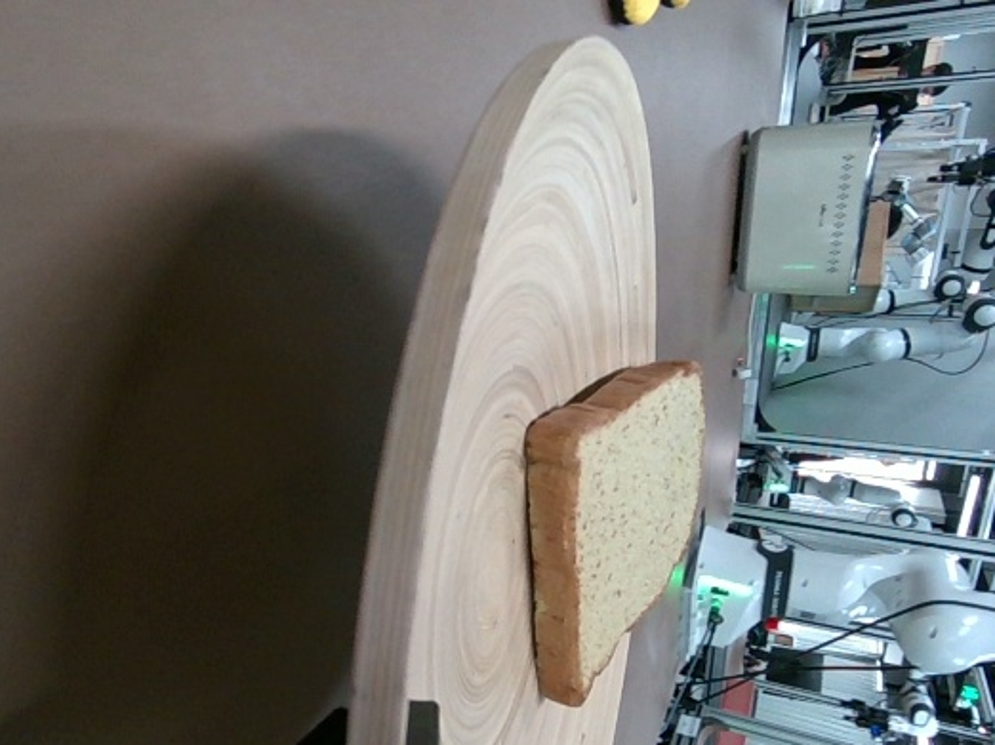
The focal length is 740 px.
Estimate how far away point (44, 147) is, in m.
0.142
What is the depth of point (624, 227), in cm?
26.2
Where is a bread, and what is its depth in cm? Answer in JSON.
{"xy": [612, 458], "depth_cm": 24.2}
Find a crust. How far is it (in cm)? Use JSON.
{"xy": [553, 437], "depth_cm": 22.1}
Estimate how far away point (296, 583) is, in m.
0.234
